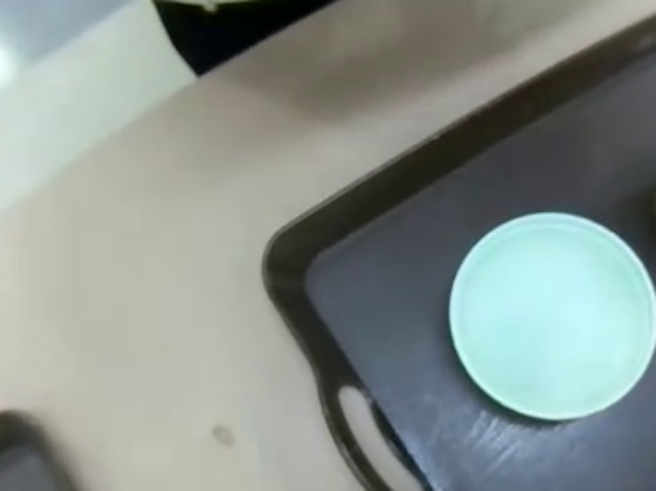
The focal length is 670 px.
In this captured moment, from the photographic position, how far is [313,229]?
1.417 feet

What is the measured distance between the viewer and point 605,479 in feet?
1.233

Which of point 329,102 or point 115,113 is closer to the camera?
point 329,102

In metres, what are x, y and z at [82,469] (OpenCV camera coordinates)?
(-0.157, 0.137, 0.387)

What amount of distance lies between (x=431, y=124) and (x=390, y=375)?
179mm

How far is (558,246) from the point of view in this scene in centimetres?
41.2

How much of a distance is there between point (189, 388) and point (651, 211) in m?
0.336

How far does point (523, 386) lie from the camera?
38.0 centimetres

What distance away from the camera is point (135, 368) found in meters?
0.410

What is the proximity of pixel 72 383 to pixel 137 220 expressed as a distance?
0.117 meters

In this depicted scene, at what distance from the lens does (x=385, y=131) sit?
0.462m

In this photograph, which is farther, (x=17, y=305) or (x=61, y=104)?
(x=61, y=104)

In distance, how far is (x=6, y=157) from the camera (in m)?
1.421

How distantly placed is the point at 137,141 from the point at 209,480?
241mm

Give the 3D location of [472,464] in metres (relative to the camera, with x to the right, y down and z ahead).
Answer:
(0.087, 0.131, 0.382)

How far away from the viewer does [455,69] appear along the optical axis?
1.581ft

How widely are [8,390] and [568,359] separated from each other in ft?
1.190

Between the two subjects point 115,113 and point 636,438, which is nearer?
point 636,438

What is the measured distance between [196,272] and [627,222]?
29.4 cm

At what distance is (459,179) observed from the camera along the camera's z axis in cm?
44.5

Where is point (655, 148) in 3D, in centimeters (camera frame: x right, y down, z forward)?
(24.0, -7.8, 45.4)
